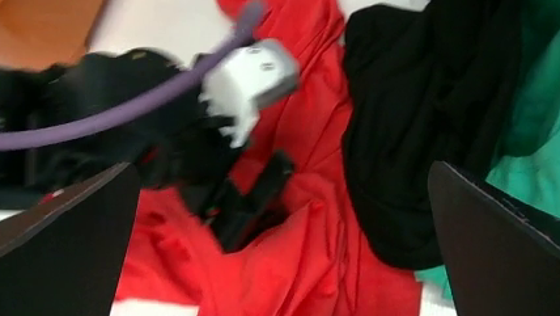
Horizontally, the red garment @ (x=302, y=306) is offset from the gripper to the right.
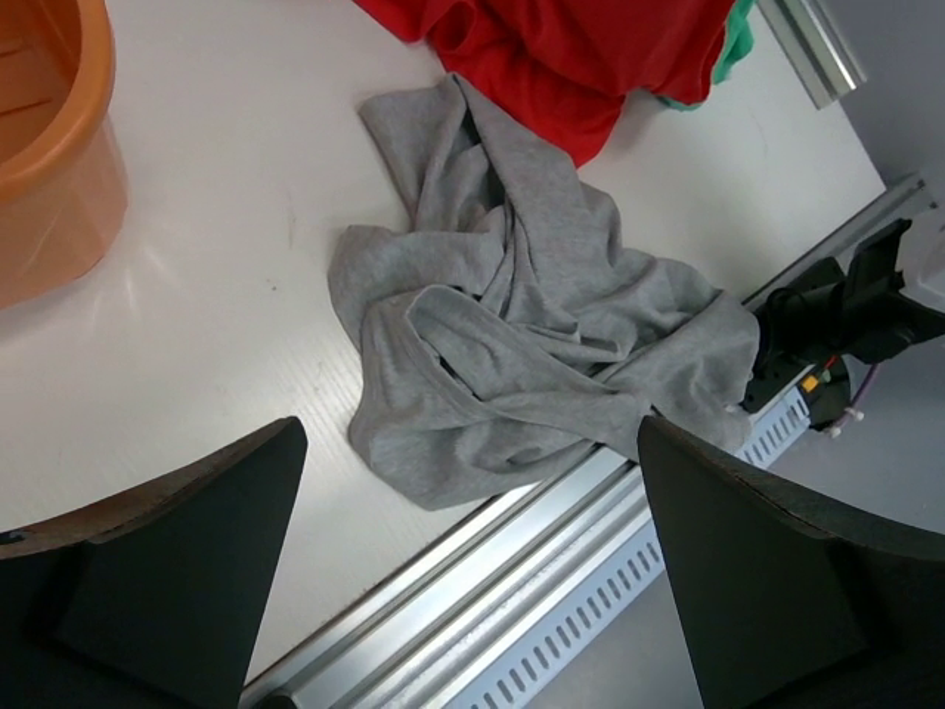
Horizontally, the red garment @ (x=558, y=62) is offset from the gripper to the right.
